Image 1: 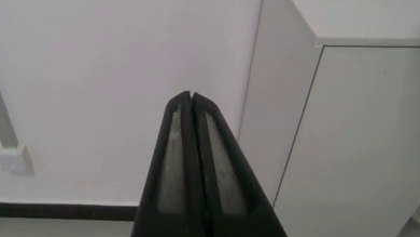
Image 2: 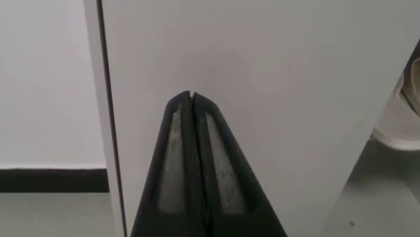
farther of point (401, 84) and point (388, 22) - Point (401, 84)
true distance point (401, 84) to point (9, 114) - 66.3 centimeters
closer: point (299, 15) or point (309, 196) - Point (299, 15)
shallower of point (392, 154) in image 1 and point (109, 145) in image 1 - Point (392, 154) in image 1
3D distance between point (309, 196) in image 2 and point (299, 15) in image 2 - 22.8 centimeters
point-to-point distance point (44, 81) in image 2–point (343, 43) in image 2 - 51.0 centimeters
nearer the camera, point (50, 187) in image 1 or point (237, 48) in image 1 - Point (237, 48) in image 1
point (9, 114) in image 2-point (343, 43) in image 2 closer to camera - Point (343, 43) in image 2
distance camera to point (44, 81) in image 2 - 61.1 centimeters
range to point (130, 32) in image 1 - 73.0 centimeters
